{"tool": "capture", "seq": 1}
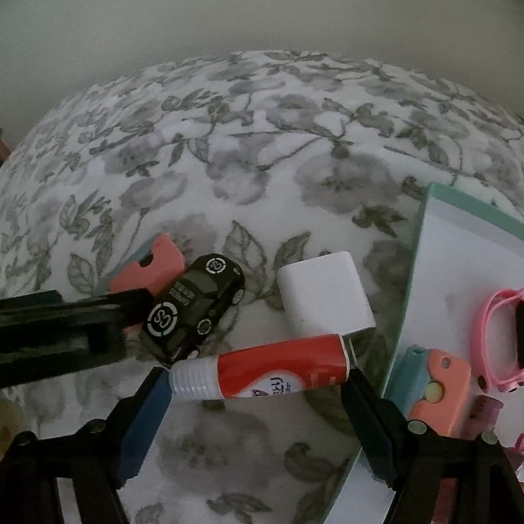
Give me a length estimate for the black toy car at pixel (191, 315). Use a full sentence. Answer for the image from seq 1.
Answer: In the real world, the longest dimension of the black toy car at pixel (191, 315) is about 70mm.
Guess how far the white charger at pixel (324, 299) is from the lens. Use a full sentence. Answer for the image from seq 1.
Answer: Measured from the camera, the white charger at pixel (324, 299) is 127mm away.
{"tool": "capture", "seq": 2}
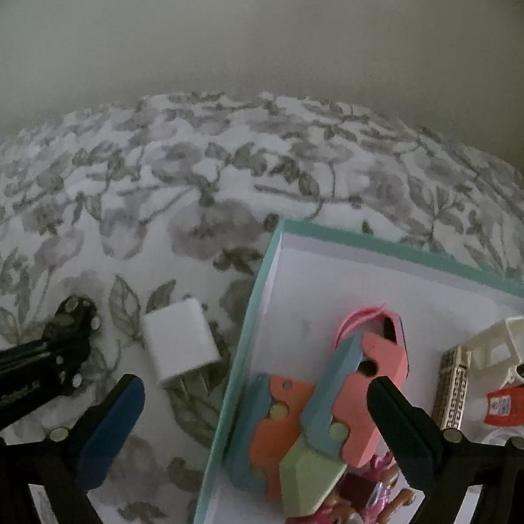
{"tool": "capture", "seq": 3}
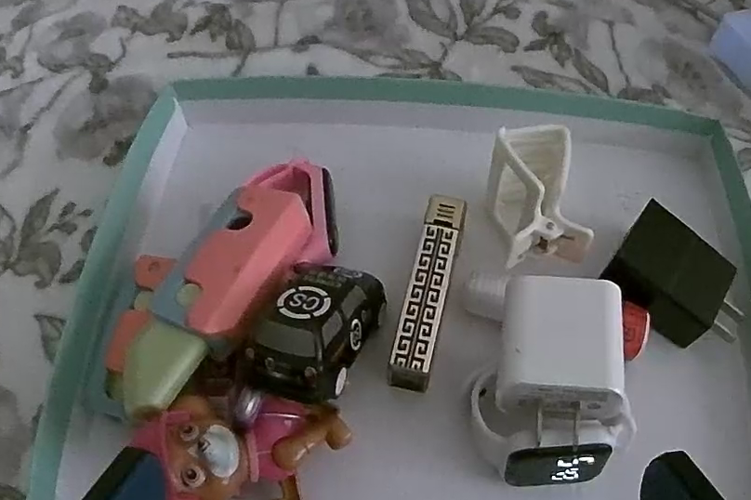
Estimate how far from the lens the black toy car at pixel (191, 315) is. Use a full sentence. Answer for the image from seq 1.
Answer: The distance between the lens and the black toy car at pixel (191, 315) is 140mm.
